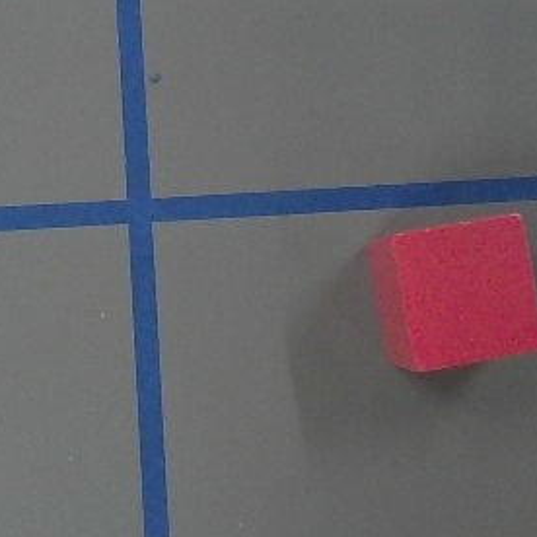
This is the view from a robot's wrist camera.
Query: Tell me the width of the red block @ (456, 283) in the real world. Give it in millimeters.
Result: 60 mm
Query: I want to know how far the red block @ (456, 283) is from the camera. Give it in millimeters.
Result: 327 mm
